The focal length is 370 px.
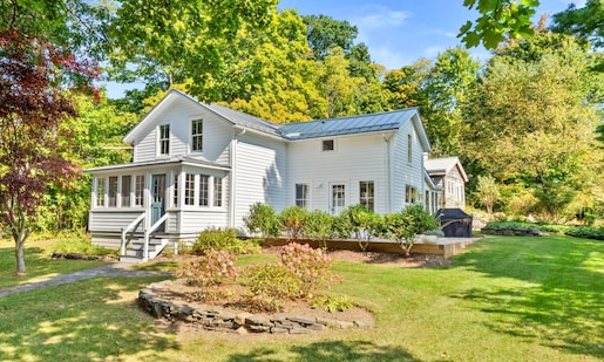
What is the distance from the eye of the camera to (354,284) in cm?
783

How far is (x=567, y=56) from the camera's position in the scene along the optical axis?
96.7ft

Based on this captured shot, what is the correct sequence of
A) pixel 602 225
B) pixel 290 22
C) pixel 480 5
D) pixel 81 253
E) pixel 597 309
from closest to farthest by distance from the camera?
pixel 480 5, pixel 597 309, pixel 81 253, pixel 602 225, pixel 290 22

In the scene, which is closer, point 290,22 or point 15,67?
point 15,67

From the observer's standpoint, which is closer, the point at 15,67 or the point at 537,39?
the point at 15,67

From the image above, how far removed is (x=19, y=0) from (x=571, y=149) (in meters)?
26.3

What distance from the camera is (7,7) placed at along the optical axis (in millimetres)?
6377

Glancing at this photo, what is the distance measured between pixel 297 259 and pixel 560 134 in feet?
79.8

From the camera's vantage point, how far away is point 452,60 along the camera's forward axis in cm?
3502

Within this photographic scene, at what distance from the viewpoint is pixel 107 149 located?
67.2 ft

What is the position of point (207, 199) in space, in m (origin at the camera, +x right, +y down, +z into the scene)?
(-3.49, 0.69, 14.10)

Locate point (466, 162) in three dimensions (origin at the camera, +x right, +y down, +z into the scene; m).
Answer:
(15.79, -1.80, 34.99)

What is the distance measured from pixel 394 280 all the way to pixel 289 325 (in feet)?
11.4

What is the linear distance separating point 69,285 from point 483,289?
28.1 ft

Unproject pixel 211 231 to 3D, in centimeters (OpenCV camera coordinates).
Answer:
(-304, 171, 1294)

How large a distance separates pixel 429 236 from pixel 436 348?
6618 millimetres

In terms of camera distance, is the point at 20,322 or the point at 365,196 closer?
the point at 20,322

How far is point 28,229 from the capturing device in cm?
1031

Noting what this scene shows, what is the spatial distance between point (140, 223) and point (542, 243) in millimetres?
15080

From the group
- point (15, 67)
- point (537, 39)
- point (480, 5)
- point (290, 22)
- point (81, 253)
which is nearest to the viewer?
point (480, 5)

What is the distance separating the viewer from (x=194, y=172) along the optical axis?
13.5 m

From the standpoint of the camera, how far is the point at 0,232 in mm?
17646

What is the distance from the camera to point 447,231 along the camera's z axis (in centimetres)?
1524
